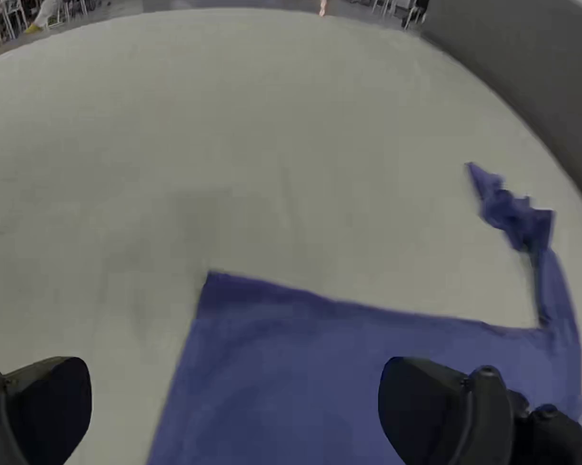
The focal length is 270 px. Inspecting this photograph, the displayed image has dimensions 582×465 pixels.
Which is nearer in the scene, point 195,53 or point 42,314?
point 42,314

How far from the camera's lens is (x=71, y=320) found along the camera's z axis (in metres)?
0.154

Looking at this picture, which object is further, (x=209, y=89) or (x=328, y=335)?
(x=209, y=89)

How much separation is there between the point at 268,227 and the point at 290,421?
6.19 inches

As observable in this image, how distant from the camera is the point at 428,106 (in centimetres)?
46.5

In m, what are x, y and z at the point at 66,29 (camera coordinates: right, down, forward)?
(-2.590, -2.601, 1.881)

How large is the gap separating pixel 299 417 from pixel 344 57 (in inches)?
25.19

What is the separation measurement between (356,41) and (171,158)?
0.669 m

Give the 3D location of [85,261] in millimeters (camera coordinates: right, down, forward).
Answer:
(-171, 26, 182)

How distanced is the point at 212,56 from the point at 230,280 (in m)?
0.439

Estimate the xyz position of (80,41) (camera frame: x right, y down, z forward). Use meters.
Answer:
(-0.538, -0.537, 0.453)

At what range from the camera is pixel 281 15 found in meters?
0.680

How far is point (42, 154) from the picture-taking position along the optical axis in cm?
23.1

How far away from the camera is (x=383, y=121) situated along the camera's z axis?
0.382 meters

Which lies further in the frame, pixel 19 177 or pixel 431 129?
pixel 431 129

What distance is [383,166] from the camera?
0.319m

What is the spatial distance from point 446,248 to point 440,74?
64.7 cm

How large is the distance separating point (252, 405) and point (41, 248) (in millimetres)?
229

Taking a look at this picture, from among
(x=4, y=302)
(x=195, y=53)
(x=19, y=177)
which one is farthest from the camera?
(x=195, y=53)

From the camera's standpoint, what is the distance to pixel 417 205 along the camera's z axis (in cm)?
29.5

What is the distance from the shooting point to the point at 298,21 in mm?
665

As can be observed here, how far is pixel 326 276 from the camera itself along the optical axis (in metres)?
0.224

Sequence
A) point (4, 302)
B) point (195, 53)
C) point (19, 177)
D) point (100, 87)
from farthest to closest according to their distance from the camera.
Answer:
point (195, 53) > point (100, 87) > point (19, 177) > point (4, 302)
